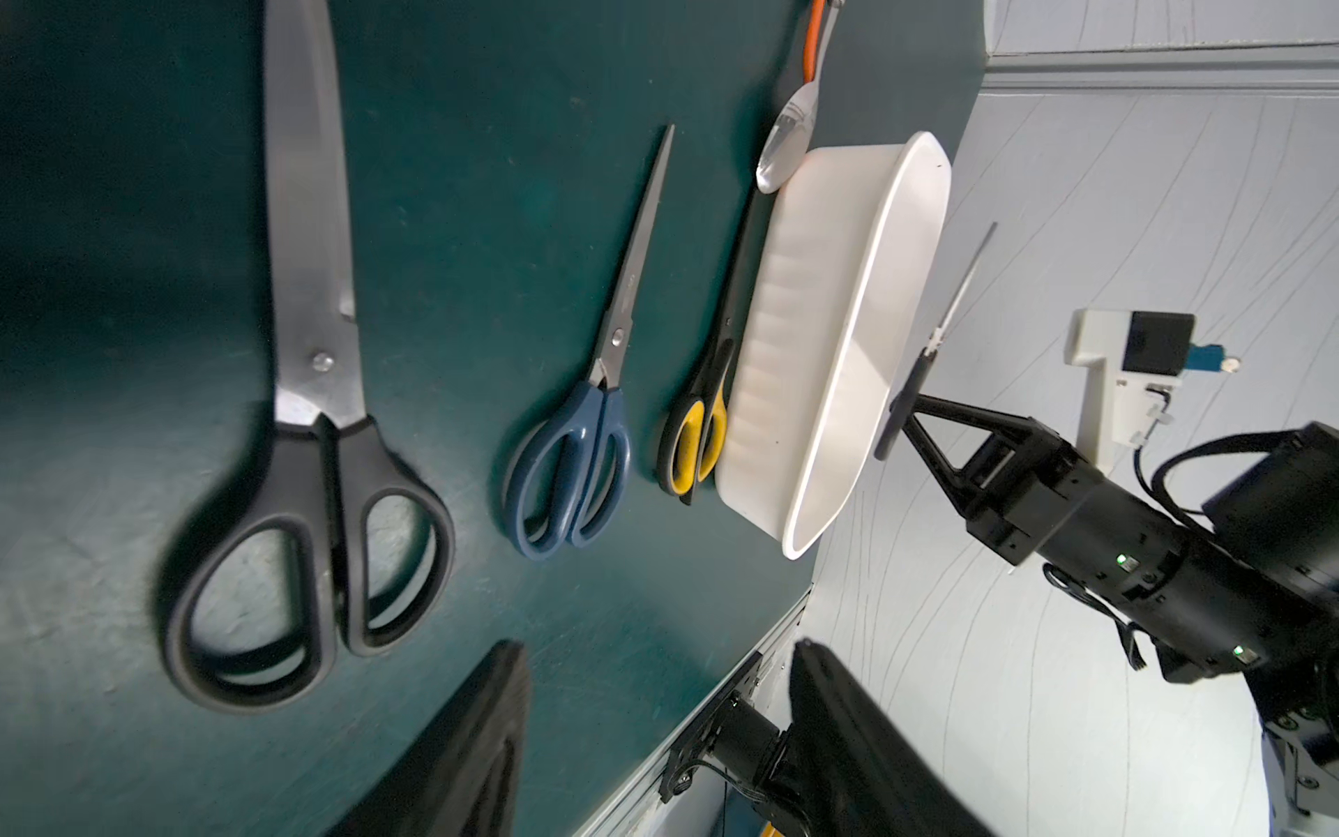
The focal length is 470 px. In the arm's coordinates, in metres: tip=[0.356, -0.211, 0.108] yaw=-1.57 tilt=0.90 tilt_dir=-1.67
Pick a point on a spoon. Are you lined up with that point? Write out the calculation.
Spoon: at (792, 129)
Spot straight below the gripper: (434, 485)
Offset right in the picture ≈ 0.206 m
Offset up in the picture ≈ 0.081 m
Picture right, in the arm's axes = (cos(yaw), sin(yaw)) = (cos(-1.57), sin(-1.57)) = (0.001, -1.000)
Picture up, in the arm's axes = (-sin(yaw), cos(yaw)) = (1.000, 0.001)
Move = offset right · picture right + offset up · picture up = 0.206 · (0.001, -1.000) + 0.081 · (1.000, 0.001) = (0.081, -0.206) m
Goal = tip + move = (0.356, -0.211) + (0.081, -0.206) = (0.437, -0.417) m
Length of the move = √(0.081² + (-0.206)²) = 0.221 m
Lined up (within 0.02 m)? 0.221 ≥ 0.02, so no
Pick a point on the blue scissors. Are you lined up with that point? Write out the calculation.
Blue scissors: at (583, 428)
Spot straight below the gripper: (434, 485)
Offset right in the picture ≈ 0.057 m
Offset up in the picture ≈ -0.010 m, ignoring height (the point only appears above the landing spot because of the viewpoint)
Picture right, in the arm's axes = (cos(yaw), sin(yaw)) = (cos(-1.57), sin(-1.57)) = (0.001, -1.000)
Picture up, in the arm's axes = (-sin(yaw), cos(yaw)) = (1.000, 0.001)
Move = offset right · picture right + offset up · picture up = 0.057 · (0.001, -1.000) + (-0.010) · (1.000, 0.001) = (-0.010, -0.057) m
Goal = tip + move = (0.356, -0.211) + (-0.010, -0.057) = (0.346, -0.268) m
Length of the move = √((-0.010)² + (-0.057)²) = 0.058 m
Lined up (within 0.02 m)? 0.058 ≥ 0.02, so no
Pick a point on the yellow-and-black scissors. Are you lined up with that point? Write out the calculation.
Yellow-and-black scissors: at (694, 425)
Spot straight below the gripper: (434, 485)
Offset right in the picture ≈ 0.136 m
Offset up in the picture ≈ -0.049 m, ignoring height (the point only appears above the landing spot because of the viewpoint)
Picture right, in the arm's axes = (cos(yaw), sin(yaw)) = (cos(-1.57), sin(-1.57)) = (0.001, -1.000)
Picture up, in the arm's axes = (-sin(yaw), cos(yaw)) = (1.000, 0.001)
Move = offset right · picture right + offset up · picture up = 0.136 · (0.001, -1.000) + (-0.049) · (1.000, 0.001) = (-0.049, -0.136) m
Goal = tip + move = (0.356, -0.211) + (-0.049, -0.136) = (0.307, -0.347) m
Length of the move = √((-0.049)² + (-0.136)²) = 0.145 m
Lined up (within 0.02 m)? 0.145 ≥ 0.02, so no
